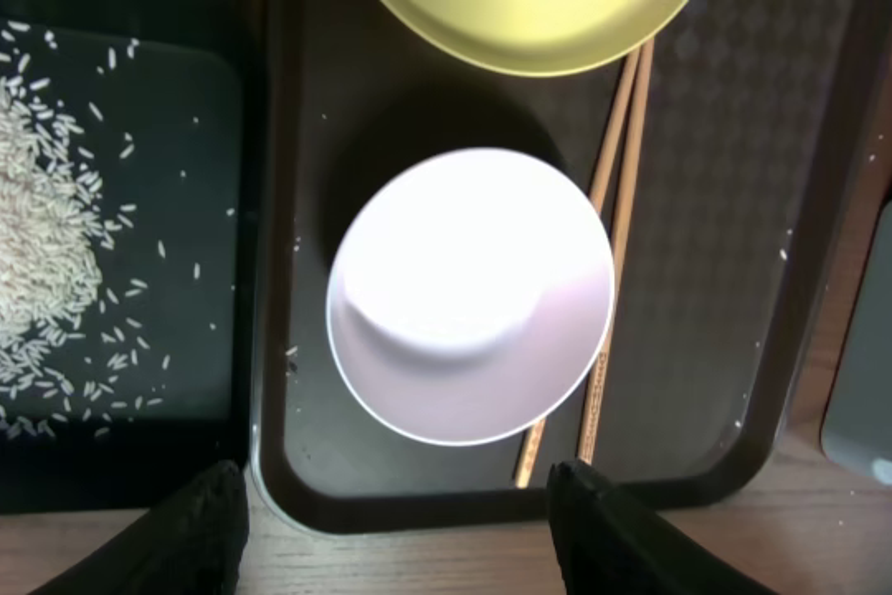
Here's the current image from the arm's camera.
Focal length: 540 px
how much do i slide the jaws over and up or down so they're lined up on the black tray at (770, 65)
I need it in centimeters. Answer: 18.9 right, then 6.0 up
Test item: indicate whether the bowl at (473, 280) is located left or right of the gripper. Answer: right
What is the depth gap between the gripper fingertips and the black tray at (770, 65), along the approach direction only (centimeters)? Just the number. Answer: 22.0
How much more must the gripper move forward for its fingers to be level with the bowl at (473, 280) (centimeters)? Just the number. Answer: 16.1
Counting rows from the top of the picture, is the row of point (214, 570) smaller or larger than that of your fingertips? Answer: larger
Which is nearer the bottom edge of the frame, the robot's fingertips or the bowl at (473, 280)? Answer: the robot's fingertips
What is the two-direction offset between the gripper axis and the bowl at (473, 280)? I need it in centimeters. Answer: 3.8 right, then 3.2 down
